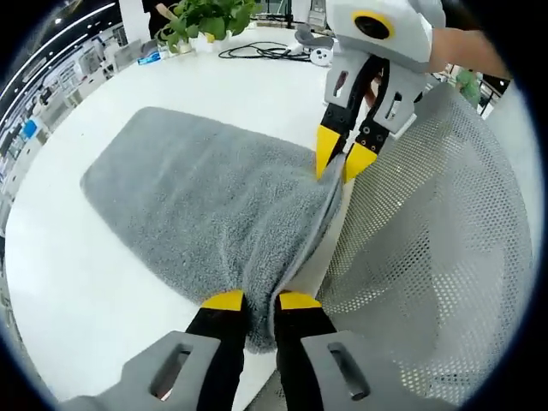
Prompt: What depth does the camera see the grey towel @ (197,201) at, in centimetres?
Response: 15.7 cm

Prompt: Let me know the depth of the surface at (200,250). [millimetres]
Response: 132 mm

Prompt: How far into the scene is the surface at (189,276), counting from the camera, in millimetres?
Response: 123 mm

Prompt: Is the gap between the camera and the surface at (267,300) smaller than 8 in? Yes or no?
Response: yes

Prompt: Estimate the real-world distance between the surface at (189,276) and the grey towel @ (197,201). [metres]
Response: 0.068 m

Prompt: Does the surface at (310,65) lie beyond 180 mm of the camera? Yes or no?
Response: yes

